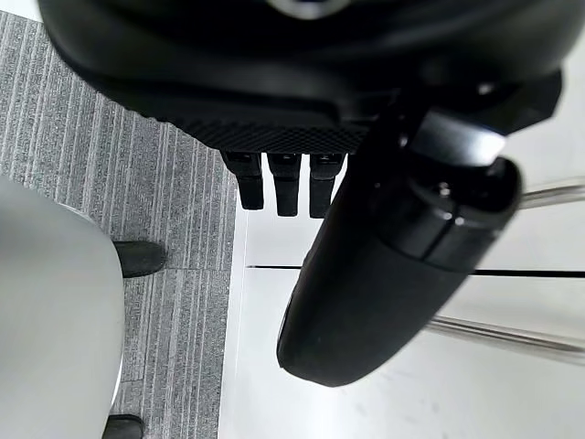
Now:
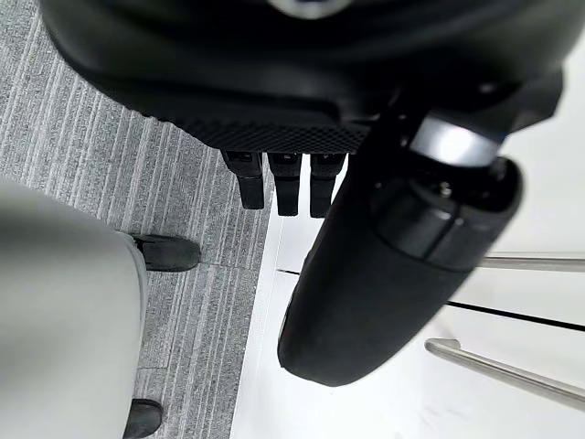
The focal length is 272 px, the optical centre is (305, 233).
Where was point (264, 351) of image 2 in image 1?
[241, 351]
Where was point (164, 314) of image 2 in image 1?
[133, 324]
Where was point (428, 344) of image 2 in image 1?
hidden
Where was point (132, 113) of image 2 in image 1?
[78, 121]
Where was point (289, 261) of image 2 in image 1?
[257, 257]
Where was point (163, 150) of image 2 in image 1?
[114, 156]
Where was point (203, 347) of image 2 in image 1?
[179, 353]
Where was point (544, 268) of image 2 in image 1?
hidden
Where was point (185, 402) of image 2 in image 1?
[166, 412]
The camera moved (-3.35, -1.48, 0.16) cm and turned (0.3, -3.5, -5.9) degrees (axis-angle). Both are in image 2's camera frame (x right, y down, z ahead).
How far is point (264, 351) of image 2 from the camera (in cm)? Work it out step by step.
In image 1: (241, 351)
Lens distortion: small
With the camera's turn undone = (241, 351) rotated by (-0.3, 3.5, 5.9) degrees = (246, 345)
Shift in x = 246 − 264 = -18 px
Pixels from centre = 246 − 305 = -59 px
Depth = (focal length × move right − pixels from centre × move ahead) / shift = (272 × (-3.35) − (-59) × 0.16) / (-18) = (-911.2 − (-9.44)) / (-18) = -901.76 / (-18) = 50.1 cm
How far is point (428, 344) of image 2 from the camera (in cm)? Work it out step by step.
In image 1: hidden, so can't triangulate
Depth ≈ 19.3 cm
